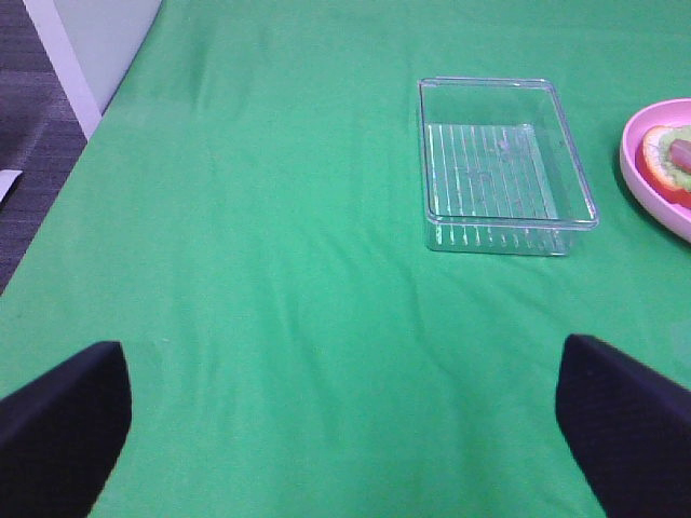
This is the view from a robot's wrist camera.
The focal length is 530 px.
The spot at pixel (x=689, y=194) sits 47 centimeters from the camera.
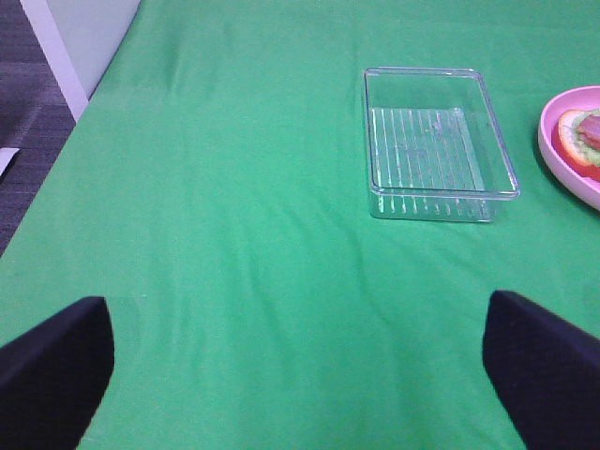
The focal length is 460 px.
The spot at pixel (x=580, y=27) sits 70 centimeters from the camera.
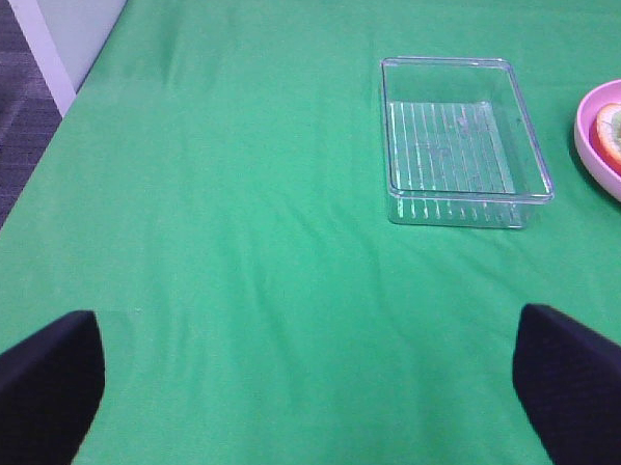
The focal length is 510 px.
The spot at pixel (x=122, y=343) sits 39 centimeters from the camera.
